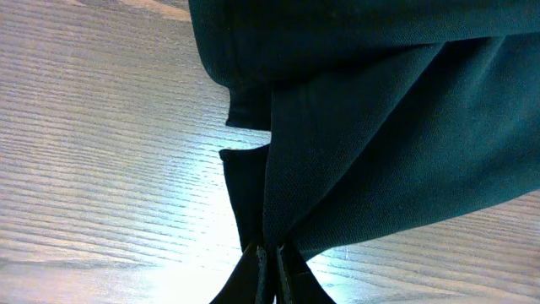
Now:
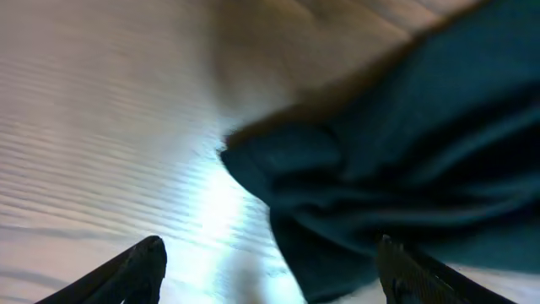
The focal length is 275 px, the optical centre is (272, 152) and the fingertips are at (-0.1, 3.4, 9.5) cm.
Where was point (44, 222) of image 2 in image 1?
[53, 255]
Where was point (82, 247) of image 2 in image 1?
[92, 276]
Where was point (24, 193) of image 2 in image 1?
[31, 228]
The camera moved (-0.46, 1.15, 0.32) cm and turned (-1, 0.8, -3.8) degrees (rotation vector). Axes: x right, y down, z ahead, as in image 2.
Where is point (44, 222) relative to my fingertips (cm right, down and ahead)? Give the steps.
In image 1: (53, 255)
Lens distortion: small
Corrected for the turn = (53, 255) rotated by (1, -0.8, 3.8) degrees = (42, 236)
Shift in y = 236 - 222 = 14 px
Pixels from centre = 236 - 152 = 84 px
Depth = (focal length × move down - pixels from centre × move ahead) / shift = (275 × 1.15 - 84 × 0.32) / 14 = (316.25 - 26.88) / 14 = 289.37 / 14 = 20.7 cm
Right of the camera ≈ -17.4 cm
Down from the camera ≈ 5.3 cm
Offset = (right, down, depth) - fingertips = (-17.4, 5.3, 20.7) - (-0.1, 3.4, 9.5) = (-17.3, 1.9, 11.2) cm
Between the fingers? no
